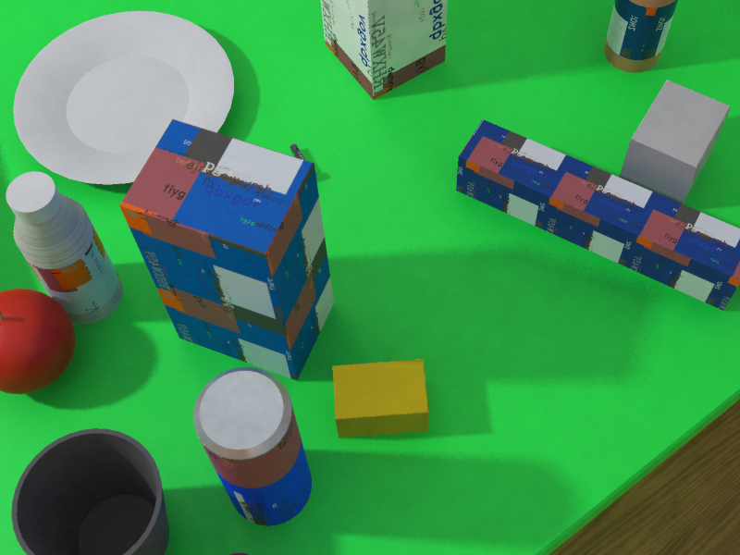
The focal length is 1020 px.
how far away is the spot at 617,32 from the camera in this shot
A rough figure will do. -> Roughly 79 cm
how far behind the can @ 254,444, depth-wise, is the plate @ 119,93? A rough figure will do. -> Roughly 29 cm
Find the distance between the plate @ 119,93 and the can @ 254,444. A rough figure will do. -> Roughly 40 cm
Is the camera more than 50 cm away from the box @ 673,141? -> Yes
Estimate depth: the spot at 373,33. A rough figure will do. -> Roughly 75 cm
Checking: how far is the spot at 60,513 from my camera right now? A rough figure will do. -> Roughly 62 cm
Can you tell how far the bottle @ 63,249 is from the camera? A rough figure will do. -> Roughly 64 cm
